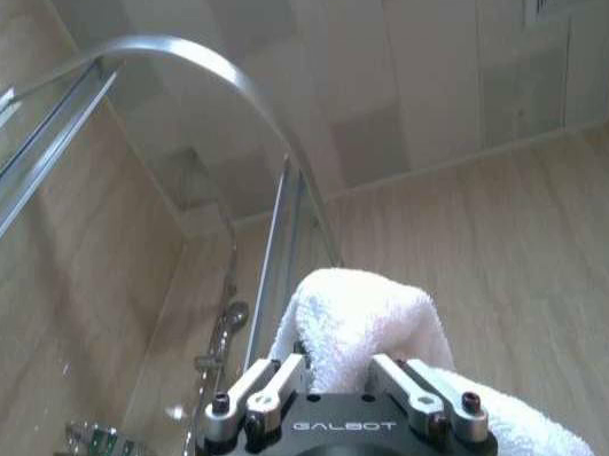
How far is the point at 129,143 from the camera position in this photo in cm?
174.2

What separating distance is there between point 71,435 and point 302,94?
4.071 ft

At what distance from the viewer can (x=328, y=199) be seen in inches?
70.37

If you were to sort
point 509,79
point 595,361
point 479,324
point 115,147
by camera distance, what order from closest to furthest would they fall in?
1. point 595,361
2. point 479,324
3. point 509,79
4. point 115,147

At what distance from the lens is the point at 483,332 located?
46.26 inches

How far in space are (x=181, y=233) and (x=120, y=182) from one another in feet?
1.34

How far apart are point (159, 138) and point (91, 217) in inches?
15.59

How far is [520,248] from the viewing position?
1.30m

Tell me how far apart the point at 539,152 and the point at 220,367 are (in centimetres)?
143.9

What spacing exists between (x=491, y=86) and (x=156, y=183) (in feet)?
5.03

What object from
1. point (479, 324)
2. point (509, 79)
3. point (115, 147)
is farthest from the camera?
point (115, 147)

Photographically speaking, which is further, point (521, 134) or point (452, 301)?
point (521, 134)

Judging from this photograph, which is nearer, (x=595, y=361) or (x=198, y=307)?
(x=595, y=361)

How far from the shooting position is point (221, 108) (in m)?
1.60

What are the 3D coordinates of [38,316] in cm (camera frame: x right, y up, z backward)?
(-87.4, -21.9, -124.2)

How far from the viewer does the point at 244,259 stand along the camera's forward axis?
69.49 inches

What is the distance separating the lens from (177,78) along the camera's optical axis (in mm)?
1551

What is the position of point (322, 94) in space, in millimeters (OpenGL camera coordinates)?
(77, 410, -1529)

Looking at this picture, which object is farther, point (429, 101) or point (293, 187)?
point (429, 101)

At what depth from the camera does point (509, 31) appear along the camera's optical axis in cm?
133.4

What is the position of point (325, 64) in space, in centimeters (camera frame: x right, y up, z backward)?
(8.3, 48.0, -146.2)

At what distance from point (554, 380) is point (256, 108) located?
3.444ft

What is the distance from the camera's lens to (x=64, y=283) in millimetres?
1350
